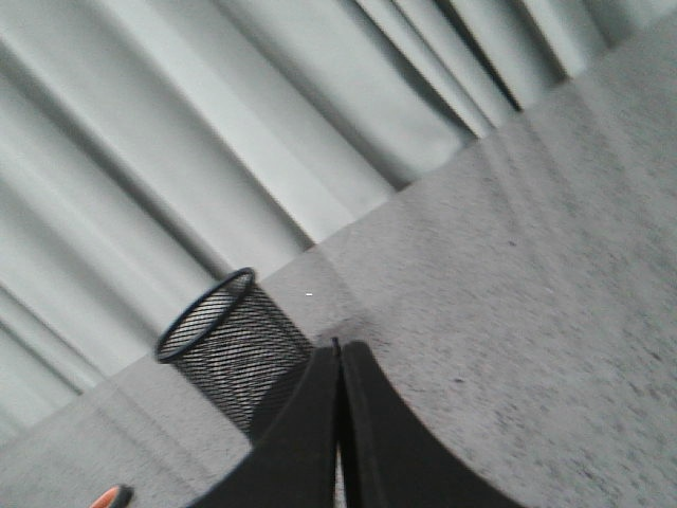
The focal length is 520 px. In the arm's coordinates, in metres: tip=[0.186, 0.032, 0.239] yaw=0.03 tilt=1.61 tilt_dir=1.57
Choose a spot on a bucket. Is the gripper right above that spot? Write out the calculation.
Bucket: pixel (227, 343)
Going straight down, the gripper lands: below the picture
Offset right in the picture ≈ -0.116 m
Offset up in the picture ≈ 0.195 m
Picture right, in the arm's axes = (cos(yaw), sin(yaw)) = (cos(0.03), sin(0.03)) = (1.000, 0.030)
Picture up, in the arm's axes = (-sin(yaw), cos(yaw)) = (-0.030, 1.000)
Move = offset right * picture right + offset up * picture up = -0.116 * (1.000, 0.030) + 0.195 * (-0.030, 1.000) = (-0.122, 0.192) m
New position = tip + move = (0.186, 0.032) + (-0.122, 0.192) = (0.064, 0.224) m
Length of the move = sqrt((-0.122)^2 + 0.192^2) = 0.227 m
Lined up (within 0.02 m)? 0.227 >= 0.02, so no
